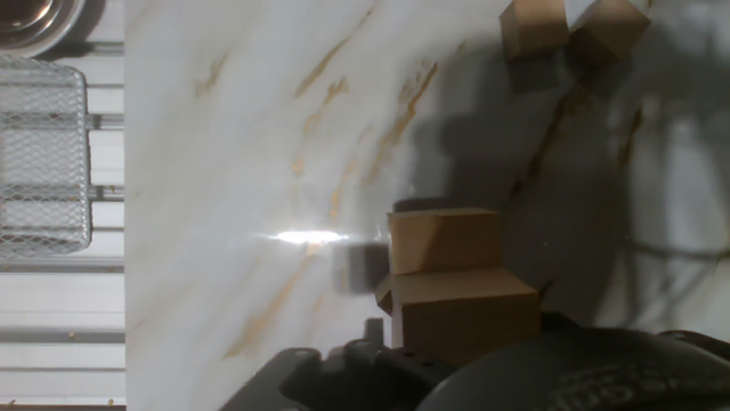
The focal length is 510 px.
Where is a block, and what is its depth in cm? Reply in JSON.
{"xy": [445, 240], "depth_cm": 23.4}
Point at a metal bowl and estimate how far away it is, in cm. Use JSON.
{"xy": [37, 21], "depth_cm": 30.5}
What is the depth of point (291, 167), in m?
0.33
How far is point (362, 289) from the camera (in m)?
0.33
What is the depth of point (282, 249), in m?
0.33
